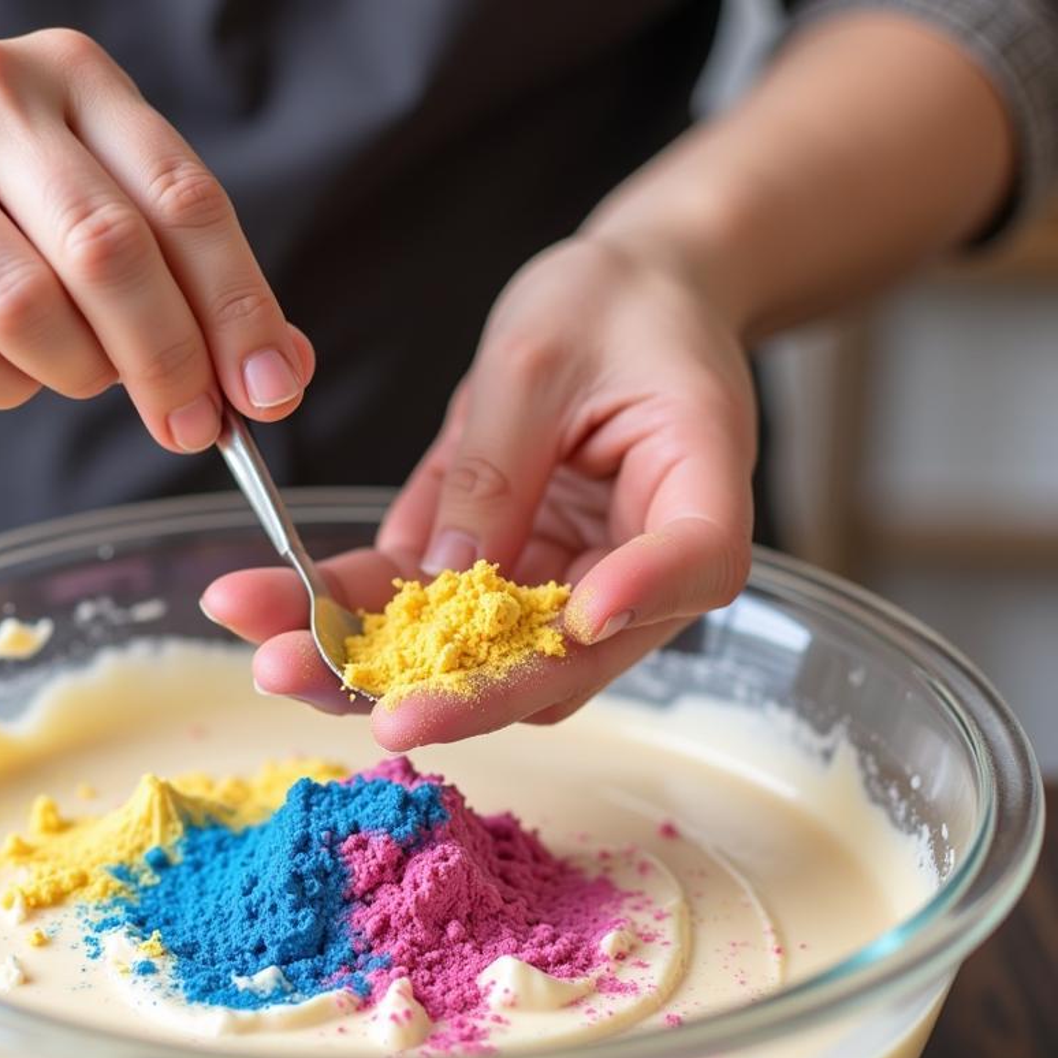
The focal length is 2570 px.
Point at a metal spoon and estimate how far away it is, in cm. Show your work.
Position in the image: (287, 541)
Endpoints: (223, 410), (368, 699)
Size in pixels = √((368 - 223)² + (699 - 410)²) = 323 px
Actual size ≈ 7.6 cm
Depth = focal length · actual size / size in pixels = 2570 · 7.6 / 323 = 60.5 cm
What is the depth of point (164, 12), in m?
0.738
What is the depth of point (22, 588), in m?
0.719
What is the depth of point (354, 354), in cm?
79.7
